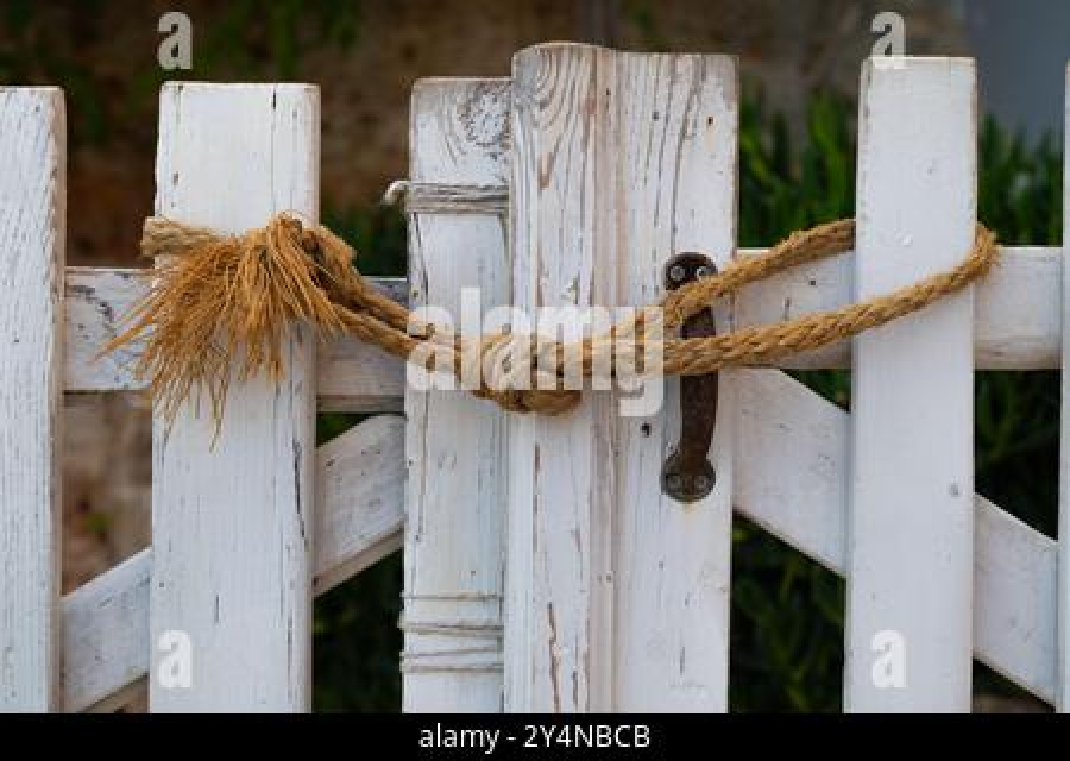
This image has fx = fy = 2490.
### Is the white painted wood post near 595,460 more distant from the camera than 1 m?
Yes.

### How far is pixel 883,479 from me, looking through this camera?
About 157.3 cm.

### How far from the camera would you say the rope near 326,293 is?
About 156.2 cm.

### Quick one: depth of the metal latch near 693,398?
About 156.5 cm.

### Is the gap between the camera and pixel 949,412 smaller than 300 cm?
Yes.

